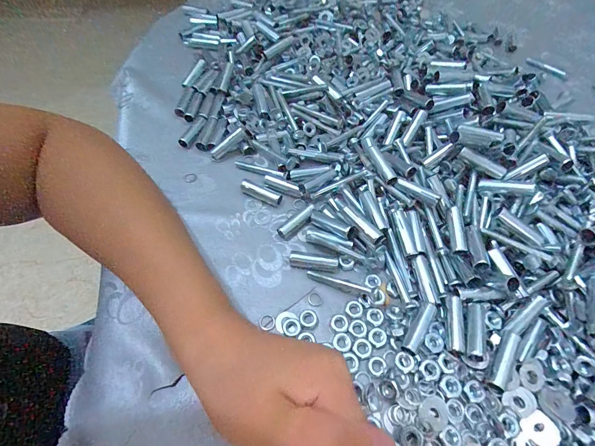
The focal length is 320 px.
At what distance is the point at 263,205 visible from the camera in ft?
0.942

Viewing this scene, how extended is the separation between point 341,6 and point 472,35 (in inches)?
8.60

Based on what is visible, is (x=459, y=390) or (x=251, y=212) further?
(x=251, y=212)

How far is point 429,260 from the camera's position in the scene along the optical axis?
25.8 centimetres

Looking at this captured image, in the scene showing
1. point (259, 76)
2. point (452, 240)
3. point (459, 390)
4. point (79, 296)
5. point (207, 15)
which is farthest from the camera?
point (79, 296)

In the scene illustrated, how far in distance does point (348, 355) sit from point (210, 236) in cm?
14.6

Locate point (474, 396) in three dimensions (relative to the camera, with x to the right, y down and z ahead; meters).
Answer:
(0.114, 0.112, 0.204)

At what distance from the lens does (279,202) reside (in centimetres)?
28.8

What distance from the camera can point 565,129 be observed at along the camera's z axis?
0.918 ft

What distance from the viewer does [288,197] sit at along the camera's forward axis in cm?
29.2

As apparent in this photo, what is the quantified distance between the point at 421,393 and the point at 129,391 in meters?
0.190

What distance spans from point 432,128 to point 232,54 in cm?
25.2

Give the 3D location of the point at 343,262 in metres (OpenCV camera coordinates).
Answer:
(0.037, 0.032, 0.259)

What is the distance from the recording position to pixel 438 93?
13.16 inches

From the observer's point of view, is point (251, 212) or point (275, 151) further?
point (275, 151)

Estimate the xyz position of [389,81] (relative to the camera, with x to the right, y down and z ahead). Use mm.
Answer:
(100, -153, 342)

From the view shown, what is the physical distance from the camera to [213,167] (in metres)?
0.312

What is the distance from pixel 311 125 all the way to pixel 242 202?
108 mm

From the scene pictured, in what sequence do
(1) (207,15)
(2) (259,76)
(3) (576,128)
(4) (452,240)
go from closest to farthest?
(4) (452,240) → (3) (576,128) → (2) (259,76) → (1) (207,15)

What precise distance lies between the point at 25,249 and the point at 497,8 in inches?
54.76

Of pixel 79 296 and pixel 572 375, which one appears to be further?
pixel 79 296

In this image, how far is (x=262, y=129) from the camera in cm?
32.8

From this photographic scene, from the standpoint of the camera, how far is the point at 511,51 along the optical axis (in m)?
0.457
